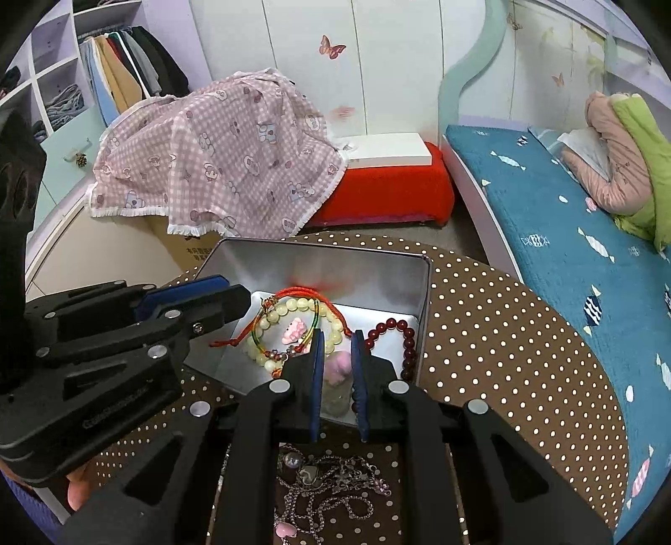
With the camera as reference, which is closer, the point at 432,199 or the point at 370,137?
the point at 432,199

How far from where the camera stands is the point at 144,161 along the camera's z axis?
1.900 ft

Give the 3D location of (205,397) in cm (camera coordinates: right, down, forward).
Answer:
(-10.0, 9.7, 16.7)

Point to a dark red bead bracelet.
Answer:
[403, 331]

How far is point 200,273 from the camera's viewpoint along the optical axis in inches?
6.21

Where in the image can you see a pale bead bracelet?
[289,308]

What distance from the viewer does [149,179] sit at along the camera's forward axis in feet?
2.06

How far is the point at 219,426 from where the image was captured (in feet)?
0.20

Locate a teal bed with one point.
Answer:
(566, 235)

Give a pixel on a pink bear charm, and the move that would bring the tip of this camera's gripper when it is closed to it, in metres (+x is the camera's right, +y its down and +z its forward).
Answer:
(294, 329), offset (-0.031, 0.005, 0.057)

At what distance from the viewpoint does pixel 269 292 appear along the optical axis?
21.7cm

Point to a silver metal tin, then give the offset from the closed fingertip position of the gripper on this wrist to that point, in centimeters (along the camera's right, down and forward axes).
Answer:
(336, 264), offset (0.0, -4.1, 3.2)

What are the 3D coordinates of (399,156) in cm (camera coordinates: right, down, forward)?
(27.0, -48.7, 98.5)

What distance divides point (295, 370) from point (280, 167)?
3.258 feet

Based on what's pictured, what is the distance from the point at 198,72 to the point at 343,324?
4.569 feet

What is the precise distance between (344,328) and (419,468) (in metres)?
0.14

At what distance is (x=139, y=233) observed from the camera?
2.569 feet

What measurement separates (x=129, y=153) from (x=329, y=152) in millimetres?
780

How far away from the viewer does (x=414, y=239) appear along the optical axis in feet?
3.92

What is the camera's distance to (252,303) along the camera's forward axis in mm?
213

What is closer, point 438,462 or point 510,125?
point 438,462

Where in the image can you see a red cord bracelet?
(310,296)

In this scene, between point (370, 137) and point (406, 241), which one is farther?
point (370, 137)
